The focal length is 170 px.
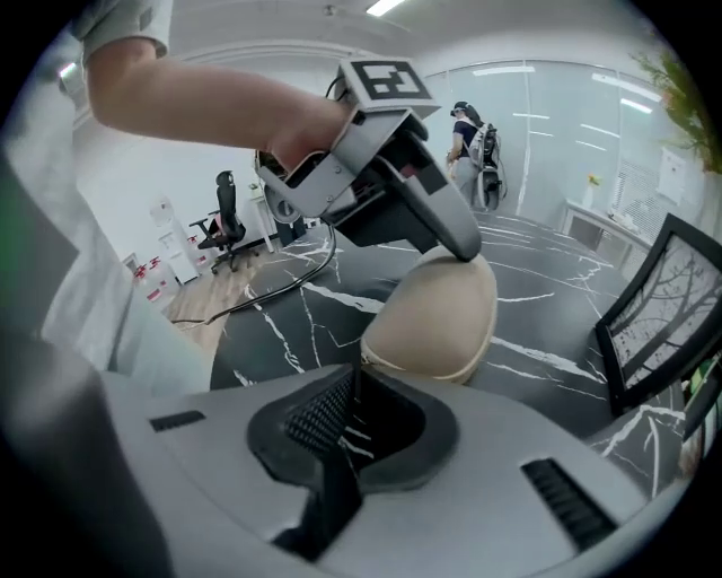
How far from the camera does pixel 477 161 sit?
1.324 metres

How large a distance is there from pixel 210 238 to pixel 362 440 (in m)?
2.417

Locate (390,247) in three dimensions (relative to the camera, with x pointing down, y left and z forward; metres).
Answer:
(-0.063, -0.054, 0.297)

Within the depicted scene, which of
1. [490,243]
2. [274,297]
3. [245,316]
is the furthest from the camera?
[490,243]

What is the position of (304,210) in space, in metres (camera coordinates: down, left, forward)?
(-0.059, 0.046, 0.128)

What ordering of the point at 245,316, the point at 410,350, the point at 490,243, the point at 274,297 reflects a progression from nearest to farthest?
the point at 410,350
the point at 245,316
the point at 274,297
the point at 490,243

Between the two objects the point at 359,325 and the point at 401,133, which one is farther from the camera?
the point at 359,325

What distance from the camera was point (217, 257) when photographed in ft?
6.561

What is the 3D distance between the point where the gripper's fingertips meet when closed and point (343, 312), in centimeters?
7.7

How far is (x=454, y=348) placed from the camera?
101 millimetres

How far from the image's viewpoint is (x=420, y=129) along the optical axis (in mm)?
106

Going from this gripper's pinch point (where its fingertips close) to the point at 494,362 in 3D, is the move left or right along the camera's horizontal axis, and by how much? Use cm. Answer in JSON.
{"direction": "right", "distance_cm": 11.6}

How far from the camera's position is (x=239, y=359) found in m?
0.138

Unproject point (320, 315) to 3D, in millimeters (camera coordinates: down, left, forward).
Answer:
(35, 43, 179)

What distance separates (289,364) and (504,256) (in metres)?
0.341

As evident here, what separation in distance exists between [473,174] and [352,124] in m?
2.107

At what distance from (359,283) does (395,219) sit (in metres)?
0.091

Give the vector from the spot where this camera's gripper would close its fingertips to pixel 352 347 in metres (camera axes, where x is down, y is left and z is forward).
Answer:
(0.003, 0.000, 0.037)

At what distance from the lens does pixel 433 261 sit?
141 millimetres

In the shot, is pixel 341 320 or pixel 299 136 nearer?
pixel 299 136

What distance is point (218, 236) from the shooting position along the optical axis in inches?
65.49

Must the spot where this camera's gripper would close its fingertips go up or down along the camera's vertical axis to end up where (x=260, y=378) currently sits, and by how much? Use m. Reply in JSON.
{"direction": "down", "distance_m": 0.029}

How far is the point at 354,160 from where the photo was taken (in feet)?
0.366

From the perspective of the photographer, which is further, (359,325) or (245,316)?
(245,316)

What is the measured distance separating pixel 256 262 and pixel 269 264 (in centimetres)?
201.3

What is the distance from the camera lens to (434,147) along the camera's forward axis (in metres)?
2.228

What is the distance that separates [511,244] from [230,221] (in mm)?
2460
